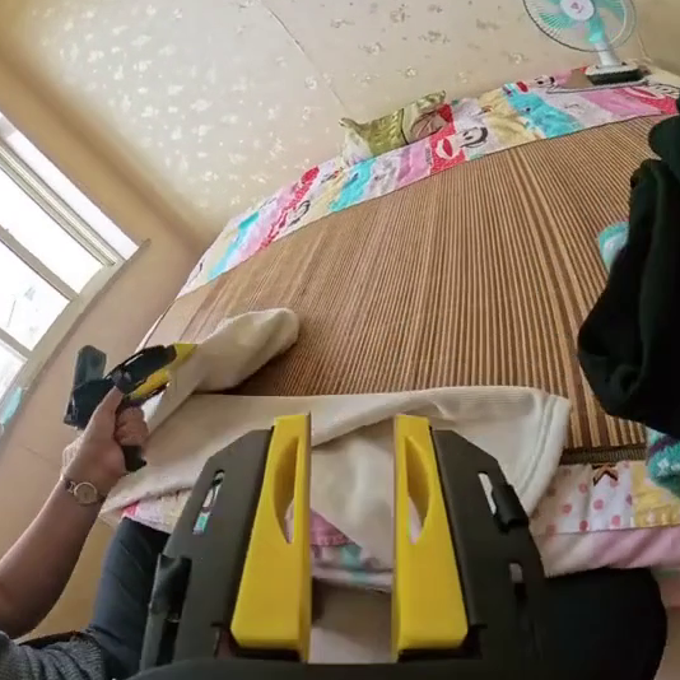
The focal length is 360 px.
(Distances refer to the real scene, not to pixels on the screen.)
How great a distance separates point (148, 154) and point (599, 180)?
8.295 feet

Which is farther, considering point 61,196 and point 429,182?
point 61,196

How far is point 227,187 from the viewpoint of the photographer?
7.331 ft

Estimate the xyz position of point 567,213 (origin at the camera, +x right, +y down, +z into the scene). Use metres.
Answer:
(0.402, -0.250, 0.566)

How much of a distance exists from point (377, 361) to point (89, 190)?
257.9 cm

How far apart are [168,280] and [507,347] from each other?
2.48 meters

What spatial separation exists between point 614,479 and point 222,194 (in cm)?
252.6

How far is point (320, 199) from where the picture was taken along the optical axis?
4.820ft

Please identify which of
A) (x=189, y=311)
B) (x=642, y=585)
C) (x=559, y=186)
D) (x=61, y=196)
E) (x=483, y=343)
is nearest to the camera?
(x=642, y=585)

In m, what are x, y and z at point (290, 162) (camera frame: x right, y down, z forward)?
(-0.281, -1.049, 2.008)

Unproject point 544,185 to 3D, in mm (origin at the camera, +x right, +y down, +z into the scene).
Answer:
(422, -350, 672)

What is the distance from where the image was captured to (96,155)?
211.1 cm

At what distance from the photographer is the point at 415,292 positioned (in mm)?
632

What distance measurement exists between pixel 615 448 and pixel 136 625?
72.4cm

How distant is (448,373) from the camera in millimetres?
458

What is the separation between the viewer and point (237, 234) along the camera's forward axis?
6.416 ft

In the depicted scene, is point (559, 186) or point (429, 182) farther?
point (429, 182)

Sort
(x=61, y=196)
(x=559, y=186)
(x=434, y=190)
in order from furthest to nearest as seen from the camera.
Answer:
(x=61, y=196), (x=434, y=190), (x=559, y=186)

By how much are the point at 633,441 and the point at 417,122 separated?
1533 millimetres

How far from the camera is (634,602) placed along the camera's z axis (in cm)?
17.9

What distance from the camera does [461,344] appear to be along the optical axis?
48.5 cm

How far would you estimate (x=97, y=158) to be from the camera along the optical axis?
2.12m

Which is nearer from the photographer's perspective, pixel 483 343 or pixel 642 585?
pixel 642 585
